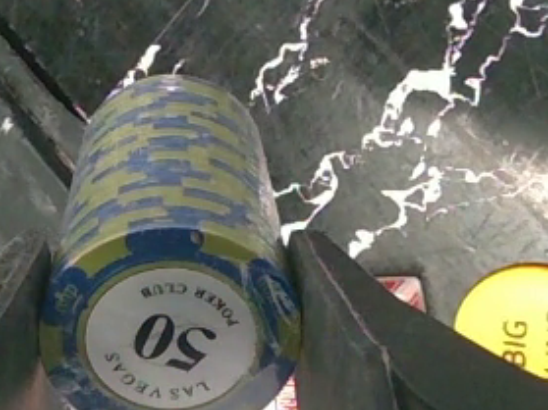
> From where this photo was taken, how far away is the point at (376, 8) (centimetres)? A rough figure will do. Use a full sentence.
The point at (376, 8) is at a depth of 26 centimetres.
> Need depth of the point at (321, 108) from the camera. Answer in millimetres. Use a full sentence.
The distance between the lens and the point at (321, 108) is 280 millimetres.
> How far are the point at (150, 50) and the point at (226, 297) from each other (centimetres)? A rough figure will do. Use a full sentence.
The estimated distance from the point at (226, 297) to the point at (150, 50) is 19 centimetres.
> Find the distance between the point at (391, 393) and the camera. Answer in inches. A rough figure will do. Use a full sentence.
From the viewpoint of this photo, the point at (391, 393) is 3 inches away.
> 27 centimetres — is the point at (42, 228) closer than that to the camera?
No
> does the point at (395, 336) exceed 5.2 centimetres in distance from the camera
Yes
